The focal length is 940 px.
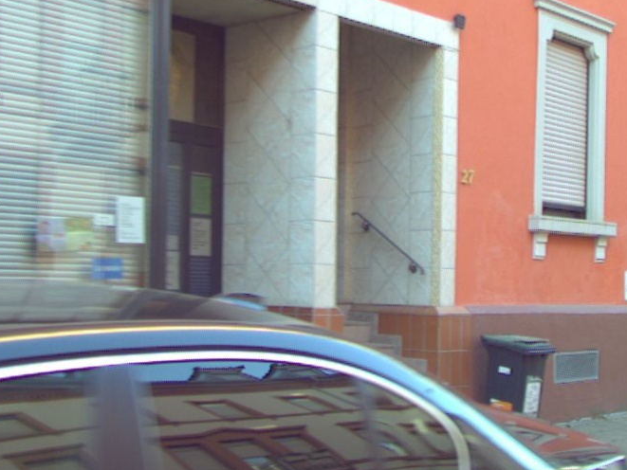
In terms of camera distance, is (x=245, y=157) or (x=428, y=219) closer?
(x=245, y=157)

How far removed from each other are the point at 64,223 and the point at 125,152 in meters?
0.71

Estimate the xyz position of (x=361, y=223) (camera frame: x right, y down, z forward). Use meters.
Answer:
(0.45, -0.10, 9.09)

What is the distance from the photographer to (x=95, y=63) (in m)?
6.16

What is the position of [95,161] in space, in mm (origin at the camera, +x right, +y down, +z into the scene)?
(-1437, -461, 6110)

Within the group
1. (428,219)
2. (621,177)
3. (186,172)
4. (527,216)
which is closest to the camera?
(186,172)

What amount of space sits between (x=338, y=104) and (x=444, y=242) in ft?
5.70

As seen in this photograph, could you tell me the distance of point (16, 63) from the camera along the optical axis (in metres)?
5.74

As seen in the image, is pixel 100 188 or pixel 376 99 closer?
pixel 100 188

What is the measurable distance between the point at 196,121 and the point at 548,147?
13.2ft

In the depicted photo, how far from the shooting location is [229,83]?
26.0ft

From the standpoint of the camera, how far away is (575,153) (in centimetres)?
1028

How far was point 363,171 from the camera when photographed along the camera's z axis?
29.8 feet

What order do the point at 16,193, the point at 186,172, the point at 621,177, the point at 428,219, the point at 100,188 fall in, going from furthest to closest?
the point at 621,177, the point at 428,219, the point at 186,172, the point at 100,188, the point at 16,193

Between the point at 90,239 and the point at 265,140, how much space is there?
211 centimetres

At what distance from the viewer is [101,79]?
6163 millimetres

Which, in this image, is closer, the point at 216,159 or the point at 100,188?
the point at 100,188

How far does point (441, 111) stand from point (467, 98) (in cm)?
39

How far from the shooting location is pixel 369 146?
904 centimetres

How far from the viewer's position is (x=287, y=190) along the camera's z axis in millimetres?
7506

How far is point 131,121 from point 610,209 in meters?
6.12

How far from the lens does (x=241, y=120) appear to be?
25.7 ft

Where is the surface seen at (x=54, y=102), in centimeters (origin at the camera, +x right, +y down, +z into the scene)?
(-165, -80, 590)
